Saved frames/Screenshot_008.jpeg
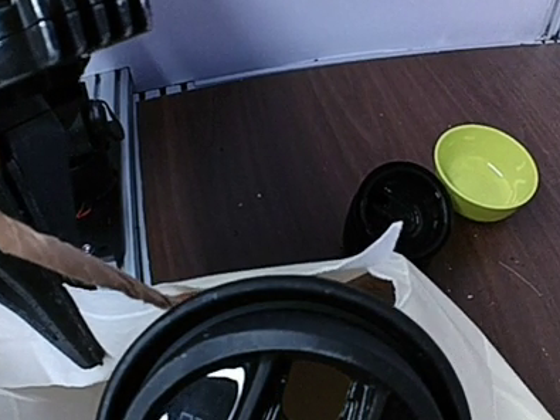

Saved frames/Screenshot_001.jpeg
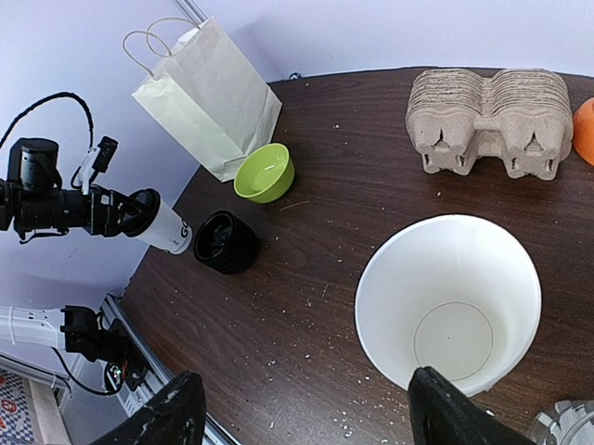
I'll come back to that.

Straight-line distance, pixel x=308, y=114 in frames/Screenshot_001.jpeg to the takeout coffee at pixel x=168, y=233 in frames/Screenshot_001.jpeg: 36.5 cm.
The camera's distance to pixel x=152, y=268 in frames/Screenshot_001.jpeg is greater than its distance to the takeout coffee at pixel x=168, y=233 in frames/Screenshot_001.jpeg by 13.6 cm.
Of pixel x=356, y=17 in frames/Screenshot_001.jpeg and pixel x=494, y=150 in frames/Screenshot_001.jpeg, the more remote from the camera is pixel x=356, y=17 in frames/Screenshot_001.jpeg.
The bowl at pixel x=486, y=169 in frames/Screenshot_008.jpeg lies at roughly 49.6 cm from the camera.
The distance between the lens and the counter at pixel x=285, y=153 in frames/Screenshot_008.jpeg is 53.7 cm.
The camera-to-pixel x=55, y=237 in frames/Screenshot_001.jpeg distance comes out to 57.8 cm.
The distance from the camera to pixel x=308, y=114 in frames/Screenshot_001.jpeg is 63.3 cm.
